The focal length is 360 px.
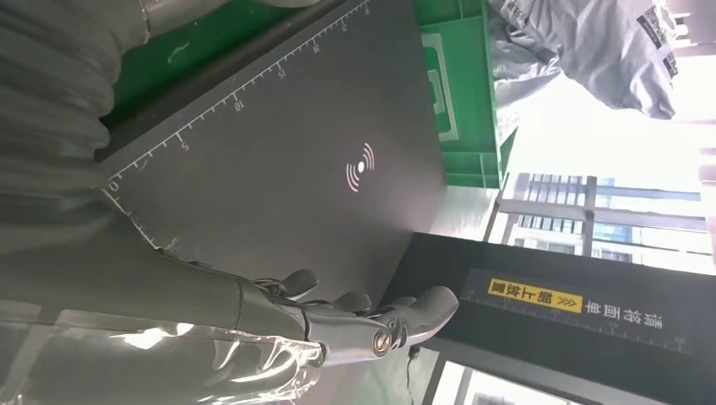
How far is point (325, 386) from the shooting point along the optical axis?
0.350m

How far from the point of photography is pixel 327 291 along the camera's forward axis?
33.1 centimetres
